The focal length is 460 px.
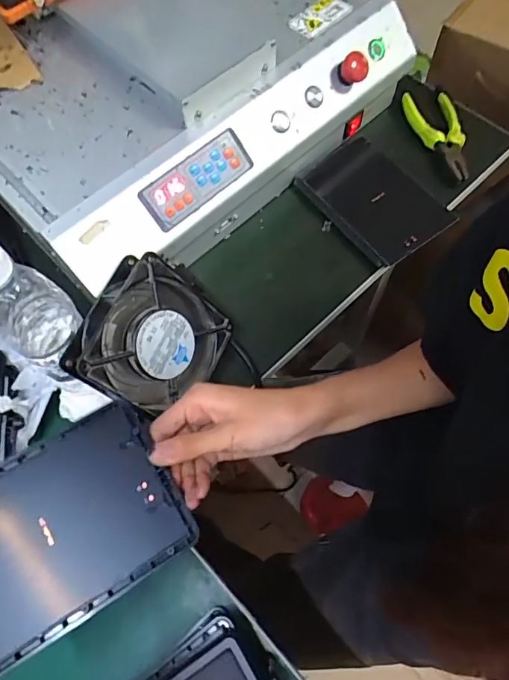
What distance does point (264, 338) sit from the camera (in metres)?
0.479

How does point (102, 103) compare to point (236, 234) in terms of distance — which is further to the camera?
point (236, 234)

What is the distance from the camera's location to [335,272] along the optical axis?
507 mm

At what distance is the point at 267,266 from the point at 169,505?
11.51 inches

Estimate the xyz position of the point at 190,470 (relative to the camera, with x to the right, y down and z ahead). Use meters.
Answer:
(-0.046, 0.094, 0.334)

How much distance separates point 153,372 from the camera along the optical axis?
39.7 cm

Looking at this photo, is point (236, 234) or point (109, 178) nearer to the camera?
point (109, 178)

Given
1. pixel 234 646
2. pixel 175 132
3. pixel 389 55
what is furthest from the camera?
pixel 389 55

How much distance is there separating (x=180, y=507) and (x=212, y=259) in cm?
29.1

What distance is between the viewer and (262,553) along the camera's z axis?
115.0cm

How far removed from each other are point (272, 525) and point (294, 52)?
41.43 inches

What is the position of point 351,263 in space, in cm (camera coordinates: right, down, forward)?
(10.7, -8.4, 50.9)

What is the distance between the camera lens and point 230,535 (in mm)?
1177

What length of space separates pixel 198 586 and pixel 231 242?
0.353 meters

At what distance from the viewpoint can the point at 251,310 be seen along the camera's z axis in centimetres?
49.5

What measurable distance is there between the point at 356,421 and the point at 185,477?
15.3 centimetres

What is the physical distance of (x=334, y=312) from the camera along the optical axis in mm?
488

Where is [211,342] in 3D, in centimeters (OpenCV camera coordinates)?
(-4.2, 0.3, 44.9)

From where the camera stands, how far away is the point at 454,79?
3.070ft

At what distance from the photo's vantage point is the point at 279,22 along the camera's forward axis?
0.509 meters

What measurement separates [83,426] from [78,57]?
1.286ft

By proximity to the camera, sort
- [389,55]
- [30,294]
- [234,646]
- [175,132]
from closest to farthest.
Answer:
1. [234,646]
2. [30,294]
3. [175,132]
4. [389,55]

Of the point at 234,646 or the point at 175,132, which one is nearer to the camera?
the point at 234,646
